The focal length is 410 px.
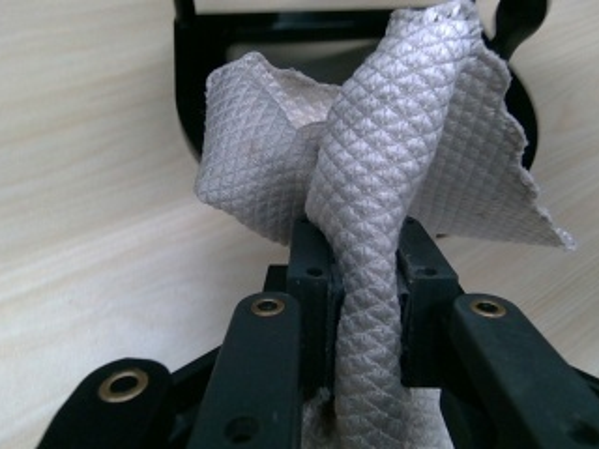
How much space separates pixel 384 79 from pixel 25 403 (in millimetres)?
204

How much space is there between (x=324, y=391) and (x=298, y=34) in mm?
332

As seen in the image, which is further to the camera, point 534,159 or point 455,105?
point 534,159

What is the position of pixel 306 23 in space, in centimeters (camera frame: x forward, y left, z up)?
(35.3, -0.6, 17.5)

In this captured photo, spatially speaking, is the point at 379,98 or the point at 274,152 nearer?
the point at 379,98

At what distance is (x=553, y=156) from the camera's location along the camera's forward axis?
0.290 metres

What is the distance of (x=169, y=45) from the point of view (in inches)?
13.22

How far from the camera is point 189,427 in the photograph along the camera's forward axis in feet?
0.202

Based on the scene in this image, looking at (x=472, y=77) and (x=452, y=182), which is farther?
(x=452, y=182)

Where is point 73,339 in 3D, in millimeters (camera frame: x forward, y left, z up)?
(201, 109, -56)

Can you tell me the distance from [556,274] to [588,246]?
36mm

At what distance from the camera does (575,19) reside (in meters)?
0.402

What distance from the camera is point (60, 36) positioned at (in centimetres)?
33.4

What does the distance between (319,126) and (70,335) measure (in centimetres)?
16.9

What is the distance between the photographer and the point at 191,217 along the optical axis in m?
0.243

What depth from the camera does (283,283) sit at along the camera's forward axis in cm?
8.8

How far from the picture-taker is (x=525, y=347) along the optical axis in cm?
6.0

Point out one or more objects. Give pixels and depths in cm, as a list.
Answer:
- grey quilted cloth [371,169]: 8.3 cm
